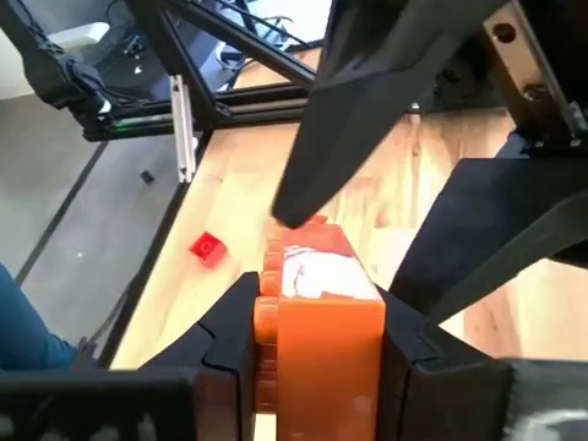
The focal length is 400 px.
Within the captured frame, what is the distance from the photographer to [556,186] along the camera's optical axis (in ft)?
0.357

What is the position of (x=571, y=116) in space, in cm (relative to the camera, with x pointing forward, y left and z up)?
(11.8, -7.8, 2.9)

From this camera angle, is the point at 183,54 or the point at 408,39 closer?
the point at 408,39

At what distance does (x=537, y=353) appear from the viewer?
1.100 feet

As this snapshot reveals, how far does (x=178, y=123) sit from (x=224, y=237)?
0.645 feet

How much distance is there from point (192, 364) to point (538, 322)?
14.49 inches

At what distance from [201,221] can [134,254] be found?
1311 mm

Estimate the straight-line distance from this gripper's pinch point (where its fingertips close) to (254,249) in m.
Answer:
0.370

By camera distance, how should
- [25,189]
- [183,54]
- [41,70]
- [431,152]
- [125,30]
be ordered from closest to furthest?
[431,152] < [183,54] < [41,70] < [125,30] < [25,189]

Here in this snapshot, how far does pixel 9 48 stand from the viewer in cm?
273.1

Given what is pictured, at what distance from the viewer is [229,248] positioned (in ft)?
1.601

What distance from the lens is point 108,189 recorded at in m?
2.027

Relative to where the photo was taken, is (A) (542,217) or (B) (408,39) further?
(A) (542,217)

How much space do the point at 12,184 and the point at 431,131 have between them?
2.694m

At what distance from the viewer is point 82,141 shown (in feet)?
7.856

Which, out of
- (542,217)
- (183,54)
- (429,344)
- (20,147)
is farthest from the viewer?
(20,147)

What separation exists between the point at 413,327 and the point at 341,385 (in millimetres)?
17

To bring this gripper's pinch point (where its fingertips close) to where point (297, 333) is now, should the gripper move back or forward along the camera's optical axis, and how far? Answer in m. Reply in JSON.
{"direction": "back", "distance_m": 0.038}

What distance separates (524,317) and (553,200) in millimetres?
293

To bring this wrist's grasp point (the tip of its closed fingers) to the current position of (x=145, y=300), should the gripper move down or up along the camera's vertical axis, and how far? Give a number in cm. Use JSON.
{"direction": "down", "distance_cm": 8.0}

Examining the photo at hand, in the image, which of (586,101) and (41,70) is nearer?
(586,101)

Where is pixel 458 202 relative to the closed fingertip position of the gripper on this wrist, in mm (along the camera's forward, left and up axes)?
(15, -48, 24)

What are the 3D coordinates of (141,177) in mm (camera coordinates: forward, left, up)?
(1974, 780, 221)

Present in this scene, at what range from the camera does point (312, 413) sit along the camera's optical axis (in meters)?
0.074

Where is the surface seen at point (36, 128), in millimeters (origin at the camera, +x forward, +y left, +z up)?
(2714, 1861, 667)

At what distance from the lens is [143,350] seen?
436 mm

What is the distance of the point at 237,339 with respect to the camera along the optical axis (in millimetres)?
68
